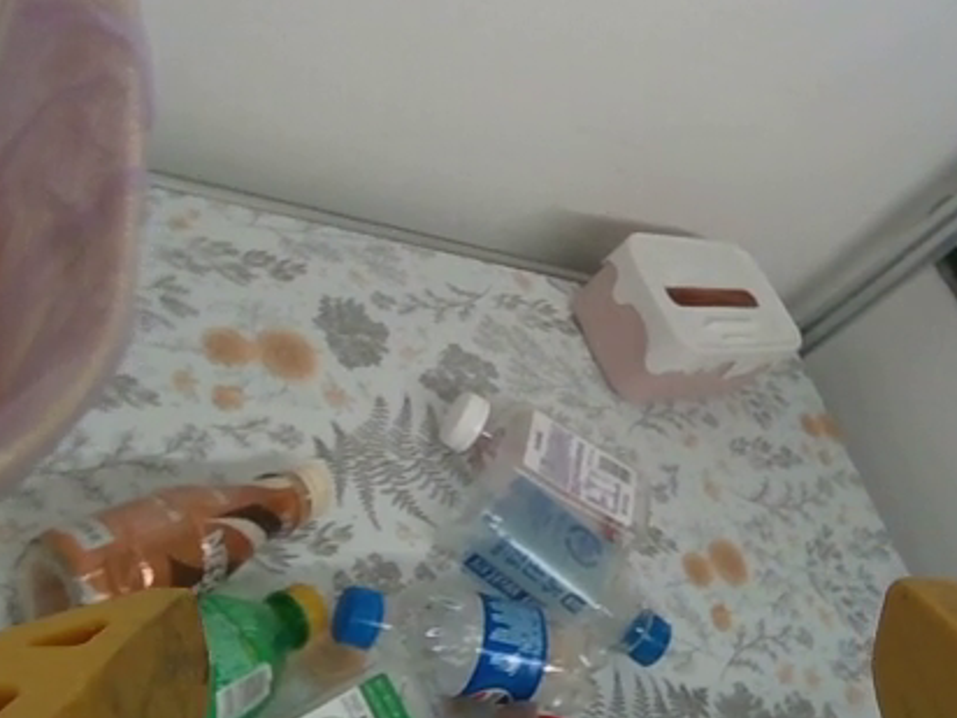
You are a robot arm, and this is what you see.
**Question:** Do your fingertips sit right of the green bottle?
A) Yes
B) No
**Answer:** A

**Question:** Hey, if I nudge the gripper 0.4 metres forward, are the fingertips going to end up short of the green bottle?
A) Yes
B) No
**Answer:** B

